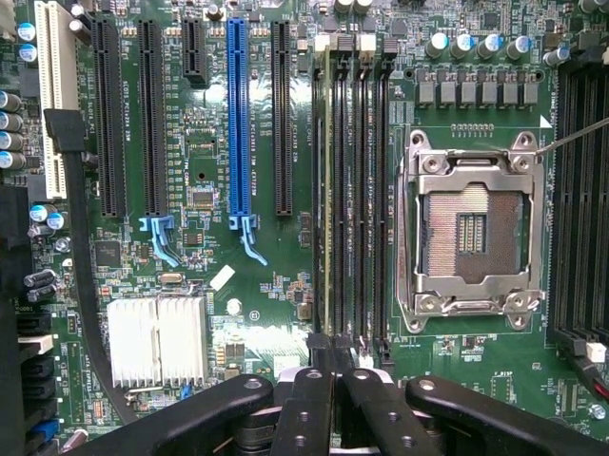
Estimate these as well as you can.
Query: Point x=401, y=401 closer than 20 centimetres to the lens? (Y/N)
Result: Y.
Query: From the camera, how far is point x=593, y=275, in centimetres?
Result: About 19.6 centimetres.
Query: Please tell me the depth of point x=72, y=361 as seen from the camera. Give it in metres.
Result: About 0.189 metres.
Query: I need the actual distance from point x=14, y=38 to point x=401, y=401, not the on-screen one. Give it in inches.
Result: About 8.8 inches.
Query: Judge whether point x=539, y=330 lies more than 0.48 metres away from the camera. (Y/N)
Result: N.
